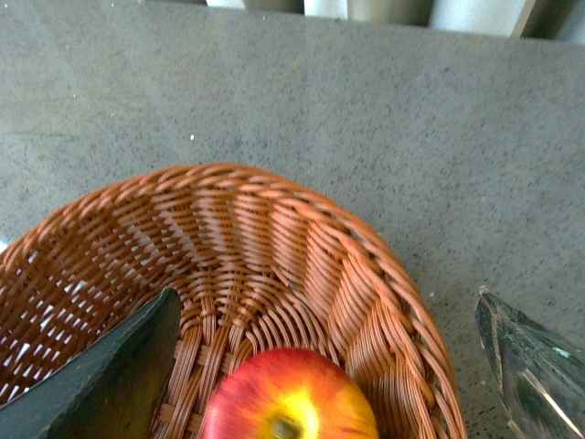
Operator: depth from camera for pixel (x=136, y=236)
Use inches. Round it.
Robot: 8
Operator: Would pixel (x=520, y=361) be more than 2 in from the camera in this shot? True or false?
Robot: true
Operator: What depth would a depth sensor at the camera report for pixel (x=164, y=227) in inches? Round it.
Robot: 8
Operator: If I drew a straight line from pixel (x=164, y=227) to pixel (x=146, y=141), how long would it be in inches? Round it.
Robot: 5
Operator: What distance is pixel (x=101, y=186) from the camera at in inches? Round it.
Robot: 11
